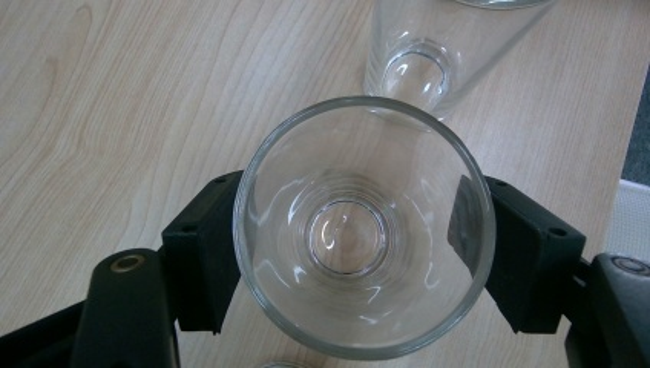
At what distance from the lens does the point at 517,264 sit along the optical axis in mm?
77

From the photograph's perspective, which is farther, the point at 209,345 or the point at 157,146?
the point at 157,146

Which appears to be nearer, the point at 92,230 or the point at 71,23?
the point at 92,230

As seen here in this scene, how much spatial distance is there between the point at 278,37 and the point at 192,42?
0.055 m

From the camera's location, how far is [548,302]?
0.073 meters

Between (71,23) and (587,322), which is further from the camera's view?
(71,23)

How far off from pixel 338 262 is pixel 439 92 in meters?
0.117

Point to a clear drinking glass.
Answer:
(348, 244)

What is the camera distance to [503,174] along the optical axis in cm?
19.0

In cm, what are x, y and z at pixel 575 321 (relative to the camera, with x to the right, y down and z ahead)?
(5.2, 2.8, 6.9)

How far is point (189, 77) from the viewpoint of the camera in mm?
207

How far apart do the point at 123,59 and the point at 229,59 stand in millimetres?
69

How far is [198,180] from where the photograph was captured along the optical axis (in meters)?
0.195

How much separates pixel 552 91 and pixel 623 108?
0.041 metres

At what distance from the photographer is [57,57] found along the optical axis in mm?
213

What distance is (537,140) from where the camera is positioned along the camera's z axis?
19.4 cm

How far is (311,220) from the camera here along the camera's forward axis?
0.571 ft

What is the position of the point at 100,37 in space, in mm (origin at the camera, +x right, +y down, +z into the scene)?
(-146, -96, 215)
